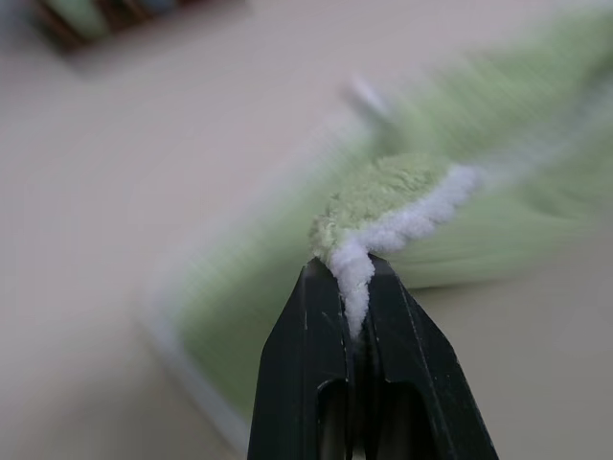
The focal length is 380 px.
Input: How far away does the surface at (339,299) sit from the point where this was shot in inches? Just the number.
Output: 2.8
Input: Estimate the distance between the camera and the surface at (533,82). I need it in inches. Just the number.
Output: 9.8
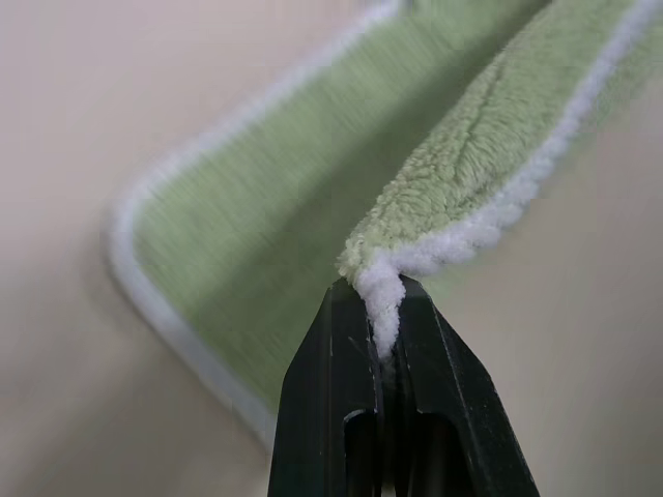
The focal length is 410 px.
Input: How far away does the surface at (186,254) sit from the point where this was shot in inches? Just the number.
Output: 6.0
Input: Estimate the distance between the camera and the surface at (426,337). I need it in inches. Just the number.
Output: 2.6
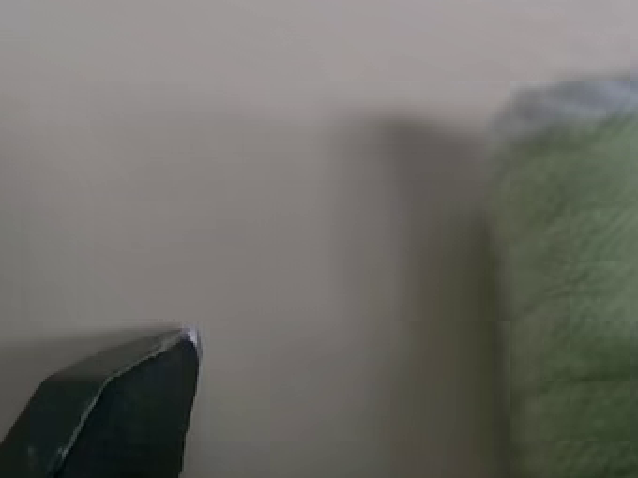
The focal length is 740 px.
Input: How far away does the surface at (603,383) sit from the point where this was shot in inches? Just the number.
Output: 3.6
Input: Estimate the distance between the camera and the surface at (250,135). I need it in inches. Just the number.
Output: 4.9
